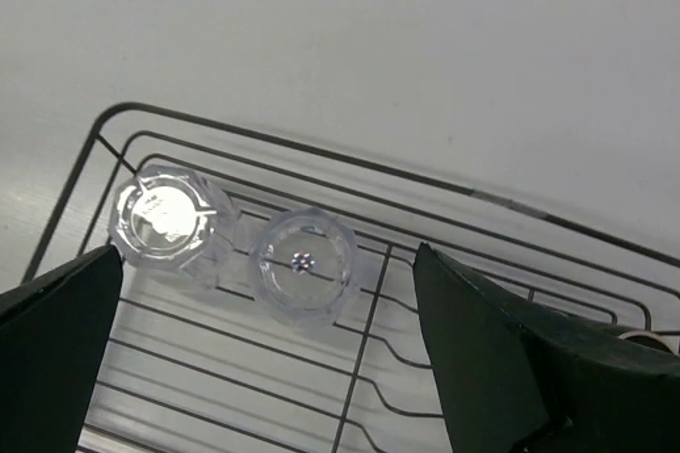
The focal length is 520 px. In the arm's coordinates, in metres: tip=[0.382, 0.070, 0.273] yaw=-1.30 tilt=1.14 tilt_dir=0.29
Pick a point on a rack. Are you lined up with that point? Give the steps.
Rack: at (222, 410)
Where the gripper would land if lowered vertically: (285, 297)
Offset right in the image: about -0.051 m
Offset up in the image: about -0.076 m
Image right, in the arm's axes = (cos(yaw), sin(yaw)) = (cos(-1.30), sin(-1.30)) = (0.267, -0.964)
Image up, in the arm's axes = (-sin(yaw), cos(yaw)) = (0.964, 0.267)
Move = offset right * image right + offset up * image up = -0.051 * (0.267, -0.964) + (-0.076) * (0.964, 0.267) = (-0.087, 0.029) m
Target = tip + move = (0.382, 0.070) + (-0.087, 0.029) = (0.295, 0.099) m
Length of the move = sqrt((-0.087)^2 + 0.029^2) = 0.092 m
Lined up (within 0.02 m)? 0.092 >= 0.02, so no
